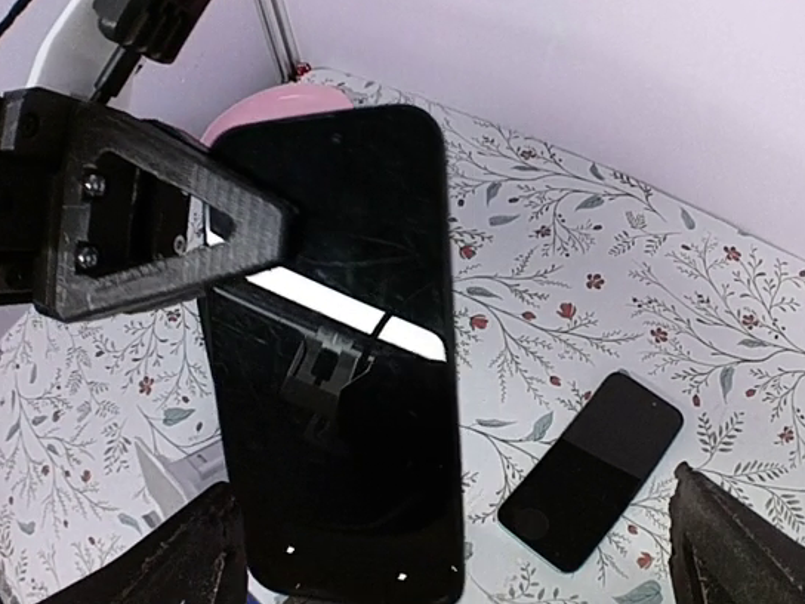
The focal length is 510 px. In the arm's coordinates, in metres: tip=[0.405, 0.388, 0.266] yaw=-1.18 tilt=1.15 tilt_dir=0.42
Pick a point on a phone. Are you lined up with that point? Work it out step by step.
Phone: pixel (568, 502)
Spot straight below the gripper: (466, 535)
Offset right in the picture: about 0.058 m
Offset up in the picture: about 0.050 m
Picture right, in the arm's axes = (cos(yaw), sin(yaw)) = (cos(-1.18), sin(-1.18)) = (0.381, -0.925)
Picture up, in the arm's axes = (-sin(yaw), cos(yaw)) = (0.925, 0.381)
Move = offset right * picture right + offset up * picture up = 0.058 * (0.381, -0.925) + 0.050 * (0.925, 0.381) = (0.068, -0.035) m
Goal = tip + move = (0.405, 0.388) + (0.068, -0.035) = (0.473, 0.353) m
Distance to move = sqrt(0.068^2 + (-0.035)^2) = 0.076 m
Lined up (within 0.02 m)? 0.076 >= 0.02, so no
